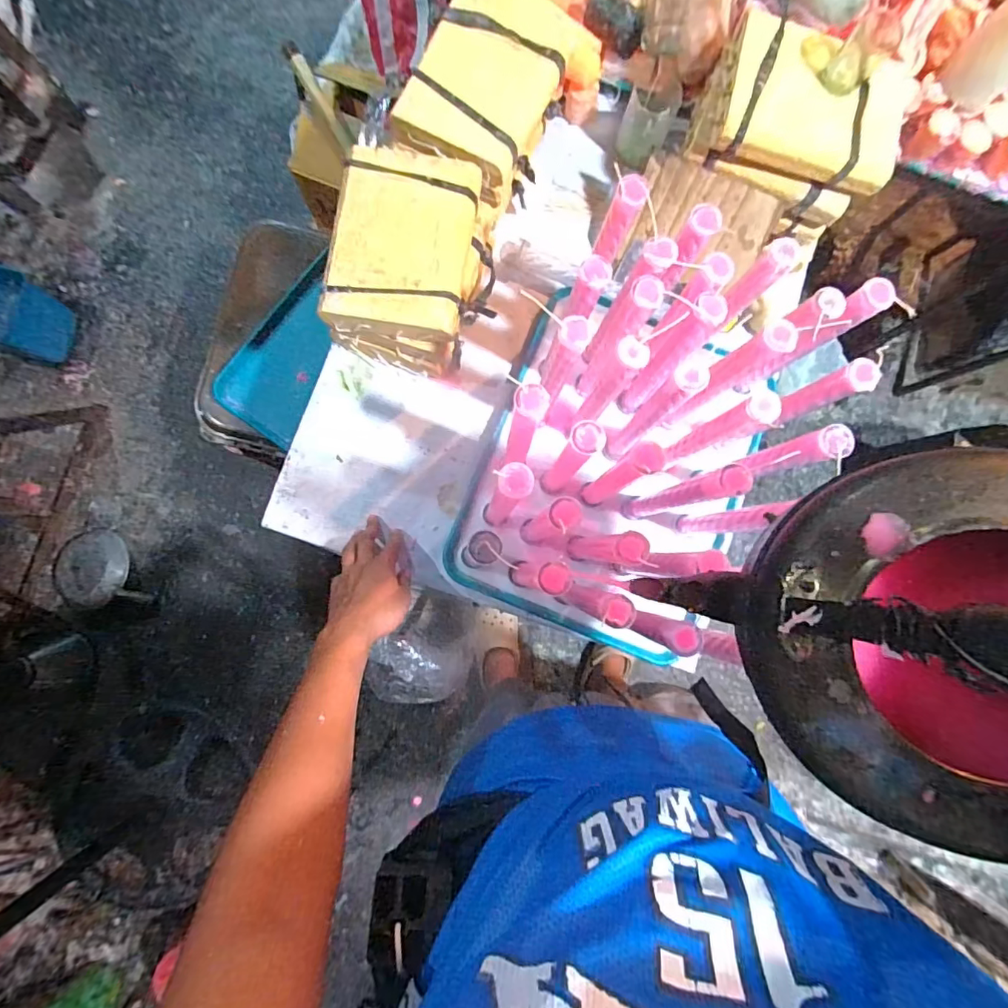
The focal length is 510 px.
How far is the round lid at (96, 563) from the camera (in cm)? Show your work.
Opposite edges: (91, 529), (91, 609)
Actual size ~ 21.3 cm
Size in the image = 609 - 529 = 80 px
Depth = focal length * actual size / size in the image = 510 * 21.3 / 80 = 135.8 cm
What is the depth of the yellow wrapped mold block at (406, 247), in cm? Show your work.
Opposite edges: (405, 148), (406, 368)
Actual size ~ 28.4 cm
Size in the image = sqrt((406 - 405)**2 + (368 - 148)**2) = 220 px
Depth = focal length * actual size / size in the image = 510 * 28.4 / 220 = 65.8 cm
